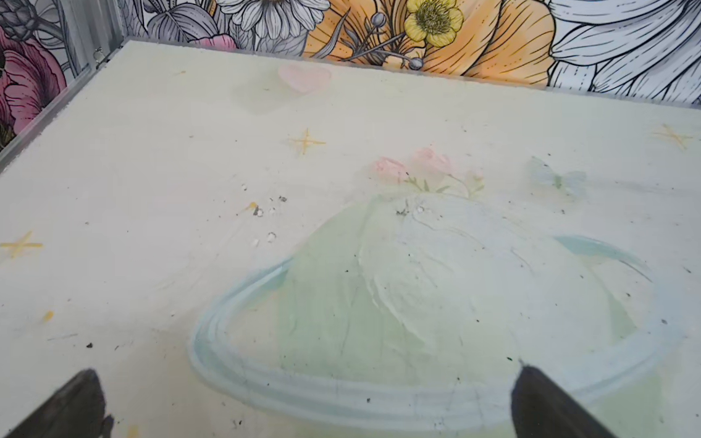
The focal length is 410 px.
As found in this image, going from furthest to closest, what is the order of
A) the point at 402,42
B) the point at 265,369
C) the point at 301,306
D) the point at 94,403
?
the point at 402,42, the point at 301,306, the point at 265,369, the point at 94,403

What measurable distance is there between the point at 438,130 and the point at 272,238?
6.94 inches

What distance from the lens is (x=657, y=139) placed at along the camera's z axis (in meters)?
0.383

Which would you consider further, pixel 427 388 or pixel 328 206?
pixel 328 206

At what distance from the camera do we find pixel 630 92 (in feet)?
1.518

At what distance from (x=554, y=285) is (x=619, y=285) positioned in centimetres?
4.0

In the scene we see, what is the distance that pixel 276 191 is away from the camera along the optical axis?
0.934ft

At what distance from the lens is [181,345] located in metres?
0.208

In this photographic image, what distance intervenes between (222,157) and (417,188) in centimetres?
14.4

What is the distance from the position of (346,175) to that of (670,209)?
0.234 meters

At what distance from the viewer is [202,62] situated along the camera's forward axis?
1.253 ft

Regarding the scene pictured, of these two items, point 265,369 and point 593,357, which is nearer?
point 265,369

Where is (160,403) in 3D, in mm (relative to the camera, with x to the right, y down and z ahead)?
(-86, 76, 191)

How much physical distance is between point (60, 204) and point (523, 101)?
0.389 metres

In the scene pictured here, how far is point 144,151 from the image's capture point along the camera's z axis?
0.961 feet

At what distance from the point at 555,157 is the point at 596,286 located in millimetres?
116

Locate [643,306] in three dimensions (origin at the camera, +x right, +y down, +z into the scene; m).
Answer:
(0.166, 0.044, 0.265)

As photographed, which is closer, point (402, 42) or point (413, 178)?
point (413, 178)

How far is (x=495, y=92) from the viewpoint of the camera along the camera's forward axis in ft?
1.325

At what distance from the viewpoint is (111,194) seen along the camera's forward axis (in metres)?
0.262

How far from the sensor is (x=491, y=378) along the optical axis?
22.3 cm

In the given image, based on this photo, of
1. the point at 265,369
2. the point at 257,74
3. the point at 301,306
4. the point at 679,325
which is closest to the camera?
the point at 265,369

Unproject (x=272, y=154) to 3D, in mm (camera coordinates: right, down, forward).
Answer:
(-60, -47, 308)
